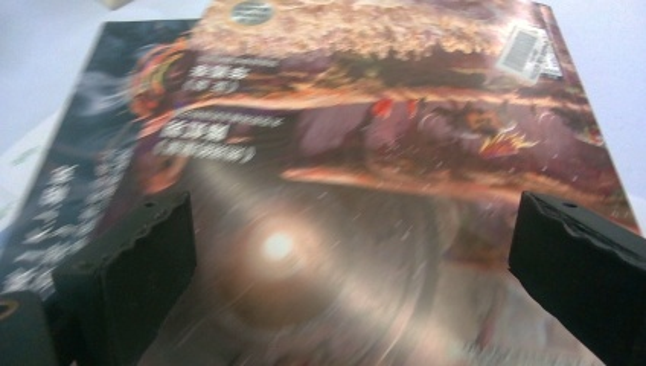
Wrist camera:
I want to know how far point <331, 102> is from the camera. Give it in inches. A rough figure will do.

Roughly 6 inches

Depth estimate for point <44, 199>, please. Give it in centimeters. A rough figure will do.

Roughly 13 centimeters

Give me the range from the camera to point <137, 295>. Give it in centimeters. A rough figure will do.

Roughly 6 centimeters

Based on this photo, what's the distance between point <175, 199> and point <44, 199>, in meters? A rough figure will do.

Roughly 0.08 meters

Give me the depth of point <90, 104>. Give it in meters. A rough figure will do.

Roughly 0.15 meters

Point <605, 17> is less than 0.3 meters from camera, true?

Yes

